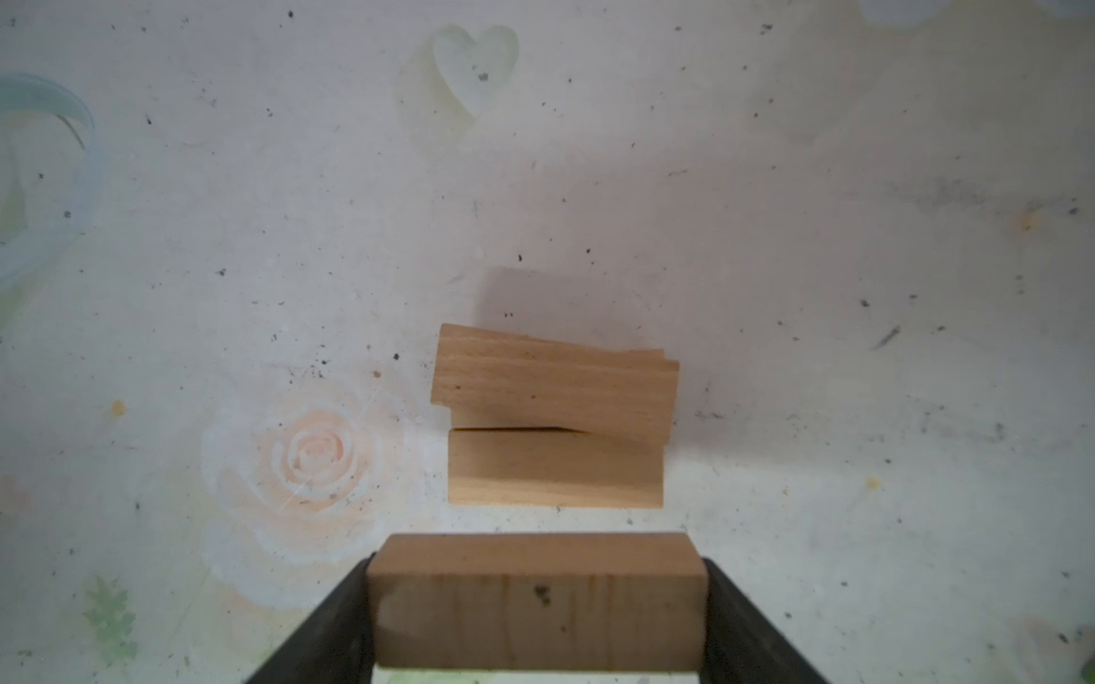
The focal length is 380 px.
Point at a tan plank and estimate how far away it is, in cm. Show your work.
Location: (507, 466)
Endpoints: (449, 466), (663, 470)
Span in the image = √((663 - 449)² + (470 - 466)²) = 214 px
Actual span ≈ 7.4 cm
Depth = focal length × actual span / span in the image = 380 × 7.4 / 214 = 13.1 cm
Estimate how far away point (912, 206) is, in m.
0.139
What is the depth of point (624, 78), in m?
0.145
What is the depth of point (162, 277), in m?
0.157
